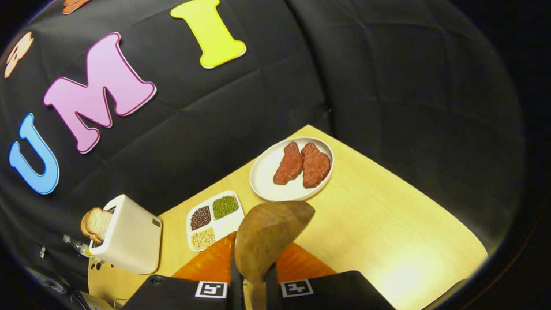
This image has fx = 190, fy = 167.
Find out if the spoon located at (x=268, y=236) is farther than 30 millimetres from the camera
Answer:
Yep.
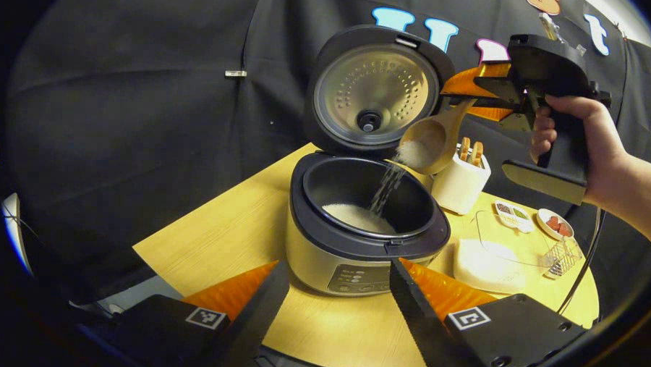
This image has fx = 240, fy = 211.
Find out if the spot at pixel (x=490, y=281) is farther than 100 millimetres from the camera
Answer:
Yep.
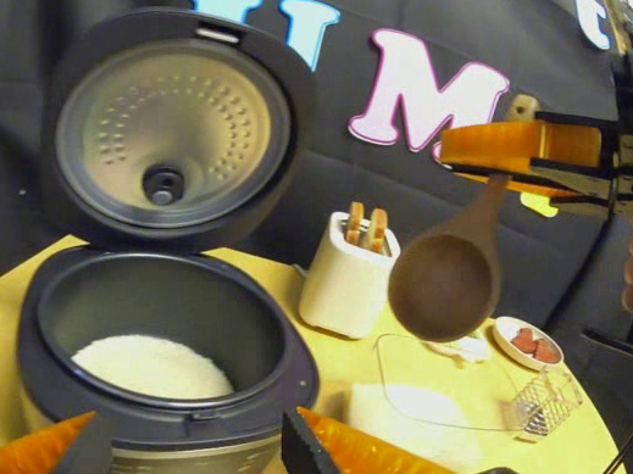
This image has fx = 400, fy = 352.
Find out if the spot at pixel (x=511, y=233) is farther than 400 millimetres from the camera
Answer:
Yep.
